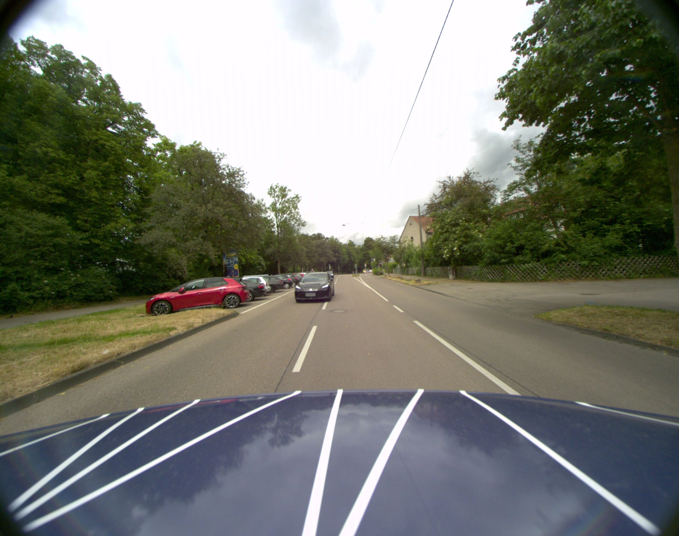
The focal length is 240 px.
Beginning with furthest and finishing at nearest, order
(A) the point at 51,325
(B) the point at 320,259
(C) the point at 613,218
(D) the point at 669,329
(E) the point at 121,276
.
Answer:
1. (B) the point at 320,259
2. (E) the point at 121,276
3. (C) the point at 613,218
4. (A) the point at 51,325
5. (D) the point at 669,329

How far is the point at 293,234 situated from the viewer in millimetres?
39179

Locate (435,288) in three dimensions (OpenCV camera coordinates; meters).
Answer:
(6.83, 1.24, 17.19)

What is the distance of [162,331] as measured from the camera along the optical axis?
6423mm

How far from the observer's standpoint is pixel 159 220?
50.0ft

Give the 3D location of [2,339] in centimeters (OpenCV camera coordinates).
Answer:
(-1017, 206, 717)

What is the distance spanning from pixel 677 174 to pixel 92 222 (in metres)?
24.1

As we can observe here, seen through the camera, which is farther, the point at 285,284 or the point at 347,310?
the point at 285,284

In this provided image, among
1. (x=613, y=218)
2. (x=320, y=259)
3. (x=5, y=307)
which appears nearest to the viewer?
(x=5, y=307)

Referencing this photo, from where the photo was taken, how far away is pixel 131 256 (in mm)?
16530

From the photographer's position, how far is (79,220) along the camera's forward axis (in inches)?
566

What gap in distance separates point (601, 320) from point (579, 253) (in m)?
11.1

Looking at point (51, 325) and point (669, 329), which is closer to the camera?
point (669, 329)

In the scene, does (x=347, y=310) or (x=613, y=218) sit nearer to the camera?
(x=347, y=310)

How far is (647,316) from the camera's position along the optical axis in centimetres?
590

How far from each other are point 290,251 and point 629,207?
3577 cm

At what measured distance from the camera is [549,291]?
38.3ft

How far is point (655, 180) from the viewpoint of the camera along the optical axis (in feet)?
18.6

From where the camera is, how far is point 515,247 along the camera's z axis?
15761 millimetres

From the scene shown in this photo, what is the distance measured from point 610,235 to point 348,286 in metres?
17.8

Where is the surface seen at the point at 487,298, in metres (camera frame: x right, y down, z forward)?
(6.76, 1.29, 10.96)

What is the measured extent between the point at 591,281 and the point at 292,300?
1689 cm

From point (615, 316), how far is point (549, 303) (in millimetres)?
2757
